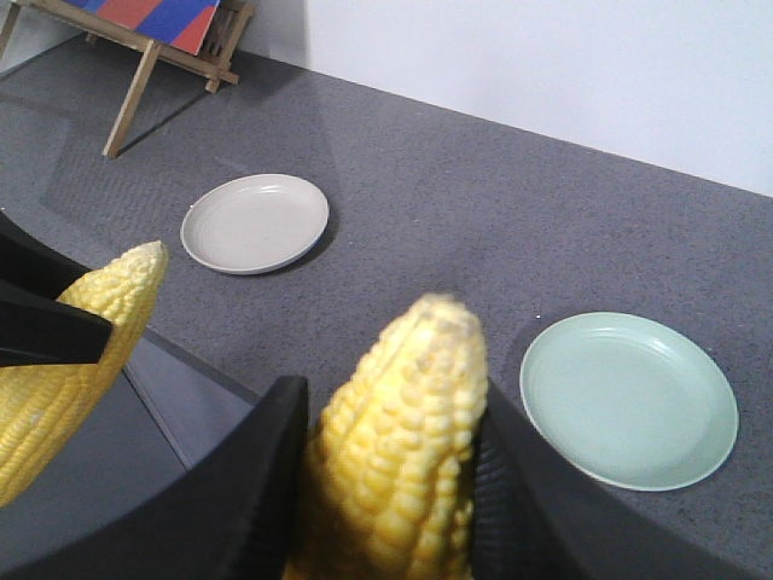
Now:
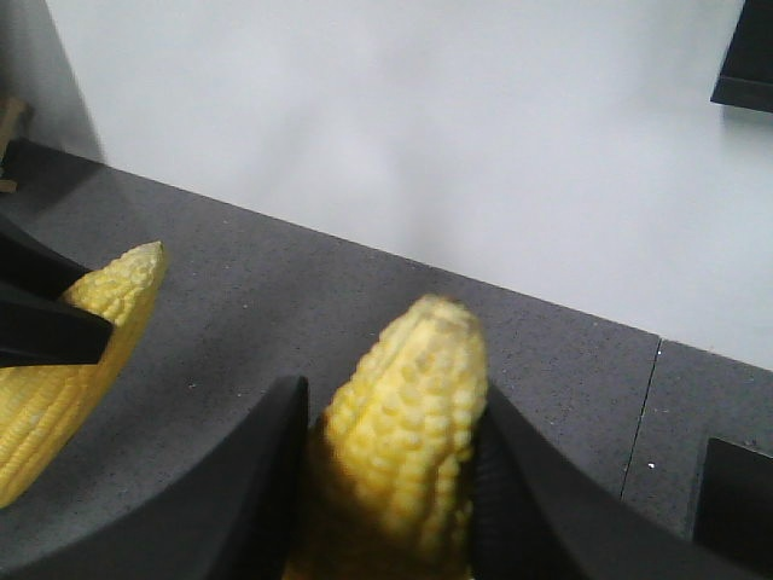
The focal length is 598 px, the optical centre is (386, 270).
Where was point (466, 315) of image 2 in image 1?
moved
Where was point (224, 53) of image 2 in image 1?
out of view
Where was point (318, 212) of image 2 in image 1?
[502, 103]
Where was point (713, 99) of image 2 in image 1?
out of view
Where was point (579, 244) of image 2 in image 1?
[751, 121]
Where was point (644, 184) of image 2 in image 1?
out of view
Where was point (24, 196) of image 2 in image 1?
[244, 88]
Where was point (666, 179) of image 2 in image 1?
out of view
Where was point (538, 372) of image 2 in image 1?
[705, 227]
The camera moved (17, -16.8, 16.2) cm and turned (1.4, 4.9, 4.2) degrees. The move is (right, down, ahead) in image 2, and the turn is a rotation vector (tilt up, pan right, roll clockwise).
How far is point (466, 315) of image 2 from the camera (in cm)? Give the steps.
Match in image 1: it moved, so can't triangulate
Depth by eye ≈ 10.8 cm
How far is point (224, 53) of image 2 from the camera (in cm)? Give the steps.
Match in image 1: out of view, so can't triangulate
Depth by eye ≈ 67.7 cm
